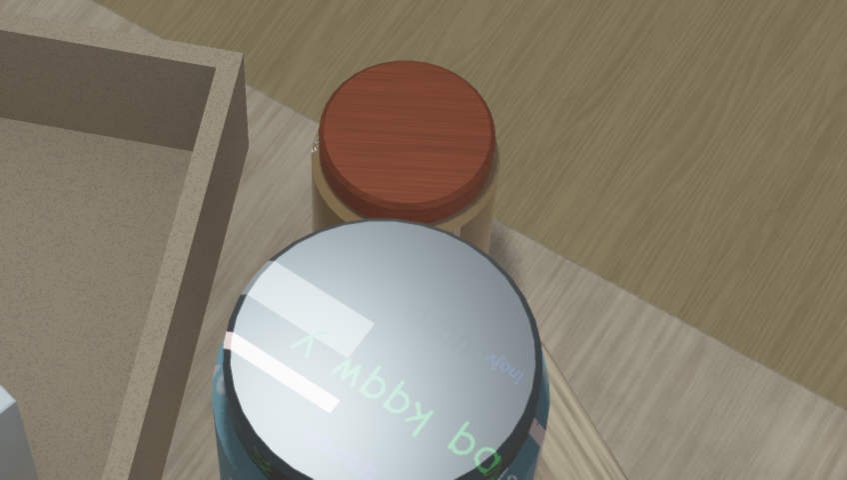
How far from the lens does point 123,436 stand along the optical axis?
0.831 meters

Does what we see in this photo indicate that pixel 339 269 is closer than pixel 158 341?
Yes

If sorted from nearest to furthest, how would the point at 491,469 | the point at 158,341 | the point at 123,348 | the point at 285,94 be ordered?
the point at 491,469 < the point at 158,341 < the point at 123,348 < the point at 285,94

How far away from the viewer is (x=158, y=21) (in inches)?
70.86

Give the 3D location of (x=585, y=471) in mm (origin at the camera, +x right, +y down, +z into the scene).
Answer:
(49, 71, 659)

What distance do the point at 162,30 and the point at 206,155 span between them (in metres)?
0.920

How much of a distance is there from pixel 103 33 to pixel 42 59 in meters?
0.033

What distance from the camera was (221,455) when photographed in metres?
0.540

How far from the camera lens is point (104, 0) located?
1808 millimetres

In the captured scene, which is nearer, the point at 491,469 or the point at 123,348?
the point at 491,469

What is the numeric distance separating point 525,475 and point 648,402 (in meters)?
0.408

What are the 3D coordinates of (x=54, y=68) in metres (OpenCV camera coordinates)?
(-0.161, -0.075, 0.941)

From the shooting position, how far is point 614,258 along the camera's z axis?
170.5 cm

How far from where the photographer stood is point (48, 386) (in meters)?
0.920

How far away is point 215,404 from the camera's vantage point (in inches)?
21.01

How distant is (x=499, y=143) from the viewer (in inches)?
69.05

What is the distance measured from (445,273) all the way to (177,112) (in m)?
0.441

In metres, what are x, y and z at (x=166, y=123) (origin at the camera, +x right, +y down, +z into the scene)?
(-0.115, -0.052, 0.963)

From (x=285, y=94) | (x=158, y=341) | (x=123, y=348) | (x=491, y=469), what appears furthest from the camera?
(x=285, y=94)

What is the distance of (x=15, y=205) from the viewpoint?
963 millimetres

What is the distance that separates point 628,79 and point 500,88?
0.107m

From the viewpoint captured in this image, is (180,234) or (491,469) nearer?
(491,469)

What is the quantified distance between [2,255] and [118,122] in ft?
0.260
